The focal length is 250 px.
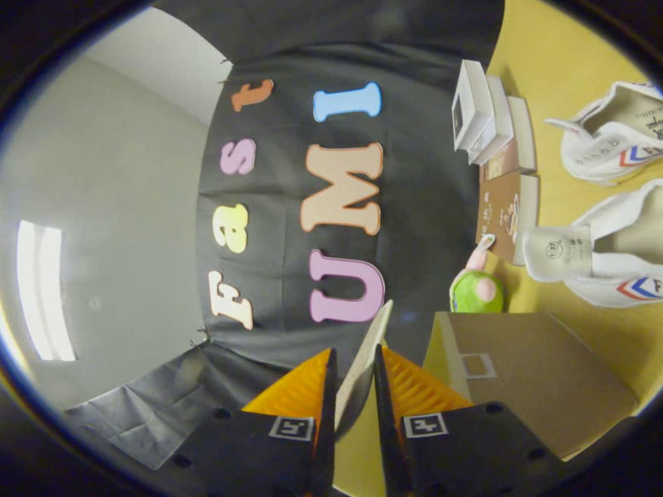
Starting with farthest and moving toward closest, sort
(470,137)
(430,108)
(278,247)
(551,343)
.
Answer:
(278,247) → (430,108) → (470,137) → (551,343)

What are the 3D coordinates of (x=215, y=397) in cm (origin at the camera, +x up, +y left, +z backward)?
(-74.7, 54.2, -82.2)

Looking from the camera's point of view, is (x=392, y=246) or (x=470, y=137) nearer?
(x=470, y=137)

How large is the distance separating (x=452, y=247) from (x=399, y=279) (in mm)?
224

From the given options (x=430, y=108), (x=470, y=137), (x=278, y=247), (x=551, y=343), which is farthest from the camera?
(x=278, y=247)

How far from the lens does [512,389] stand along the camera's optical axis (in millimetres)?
117

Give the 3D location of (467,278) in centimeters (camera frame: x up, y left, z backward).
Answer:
(-6.7, -26.2, -42.9)

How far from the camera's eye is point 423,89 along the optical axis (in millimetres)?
701

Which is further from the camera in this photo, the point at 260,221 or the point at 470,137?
the point at 260,221

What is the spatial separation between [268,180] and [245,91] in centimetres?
62.1

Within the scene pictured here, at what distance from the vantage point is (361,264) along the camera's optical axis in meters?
0.867

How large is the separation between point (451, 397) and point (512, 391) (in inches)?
4.04

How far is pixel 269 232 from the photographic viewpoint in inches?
38.15

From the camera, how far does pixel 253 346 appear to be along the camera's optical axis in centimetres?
105.7

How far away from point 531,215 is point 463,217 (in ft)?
1.469

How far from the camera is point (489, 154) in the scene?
40.5 centimetres

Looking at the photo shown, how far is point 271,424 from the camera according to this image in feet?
0.201

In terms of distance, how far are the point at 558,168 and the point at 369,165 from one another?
65.0cm

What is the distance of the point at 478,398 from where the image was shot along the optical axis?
0.120 meters

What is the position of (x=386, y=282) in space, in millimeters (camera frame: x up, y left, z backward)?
(-136, -190, -850)

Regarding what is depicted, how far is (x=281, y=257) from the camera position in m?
0.965

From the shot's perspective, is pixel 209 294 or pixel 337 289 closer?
pixel 337 289

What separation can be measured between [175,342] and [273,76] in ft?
6.605
